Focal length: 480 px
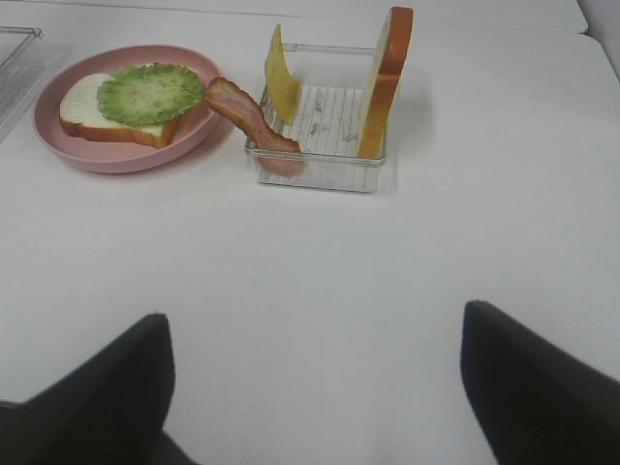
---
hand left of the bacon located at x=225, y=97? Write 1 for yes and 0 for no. 0
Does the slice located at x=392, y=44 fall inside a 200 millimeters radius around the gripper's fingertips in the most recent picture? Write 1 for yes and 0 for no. 0
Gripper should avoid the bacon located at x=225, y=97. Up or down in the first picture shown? down
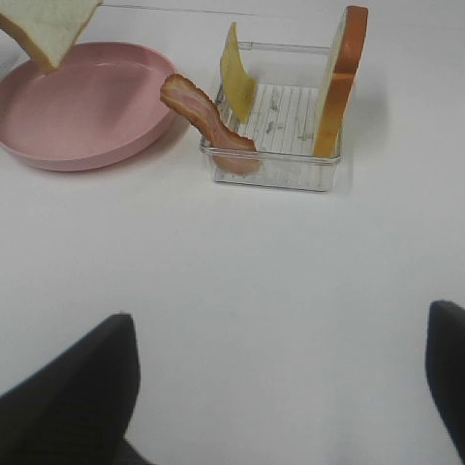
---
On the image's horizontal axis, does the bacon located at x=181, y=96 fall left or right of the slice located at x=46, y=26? right
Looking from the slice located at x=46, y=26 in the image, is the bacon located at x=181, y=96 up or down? down
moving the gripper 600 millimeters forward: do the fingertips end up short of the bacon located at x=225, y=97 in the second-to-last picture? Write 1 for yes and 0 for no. 0
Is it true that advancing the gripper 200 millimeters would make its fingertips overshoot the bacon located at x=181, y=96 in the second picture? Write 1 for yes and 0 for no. 0
